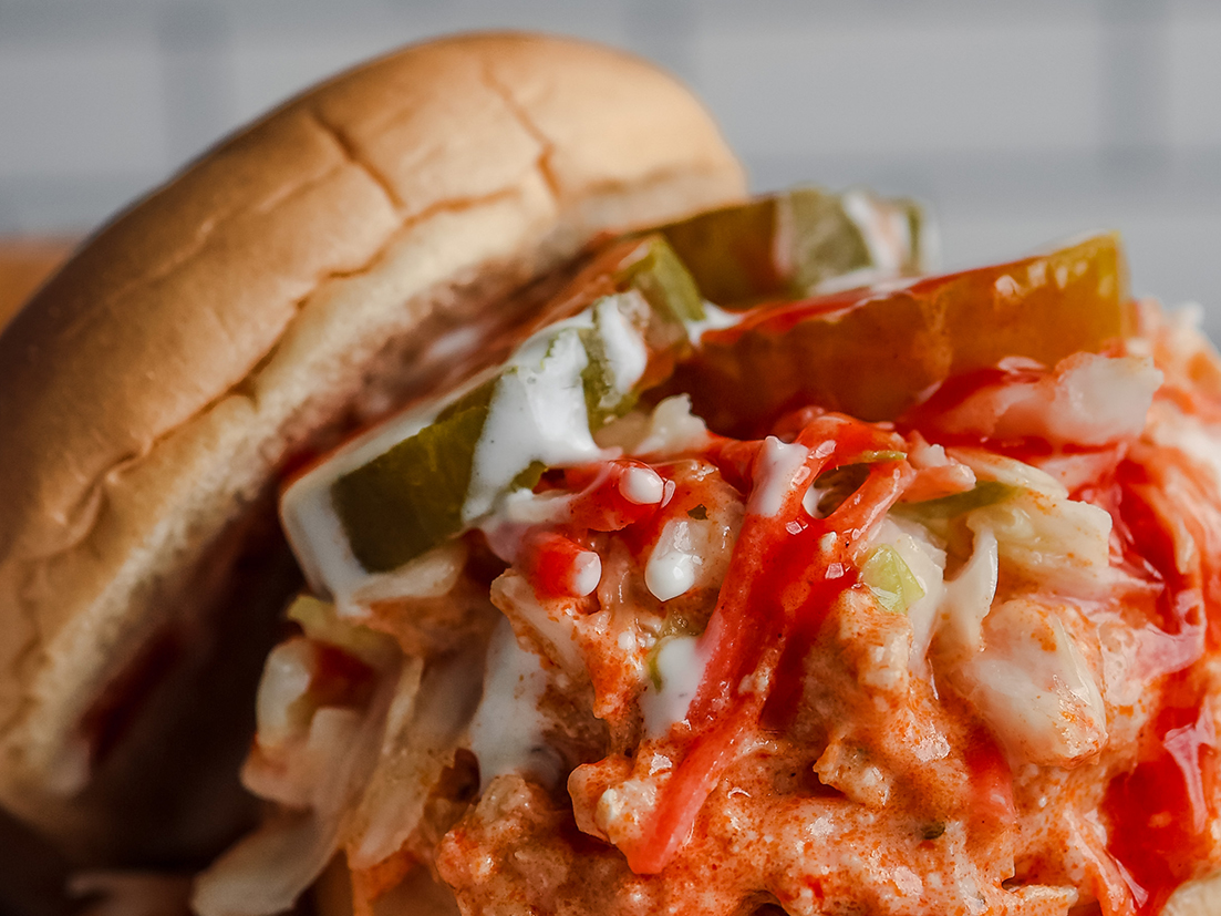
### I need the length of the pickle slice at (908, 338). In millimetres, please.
45

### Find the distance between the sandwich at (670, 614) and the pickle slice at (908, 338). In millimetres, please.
37

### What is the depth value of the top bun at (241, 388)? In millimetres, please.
313

